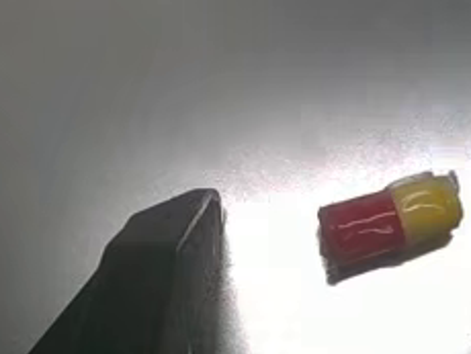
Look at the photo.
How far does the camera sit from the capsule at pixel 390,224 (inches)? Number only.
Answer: 3.8
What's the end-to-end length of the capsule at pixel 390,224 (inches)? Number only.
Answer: 0.7
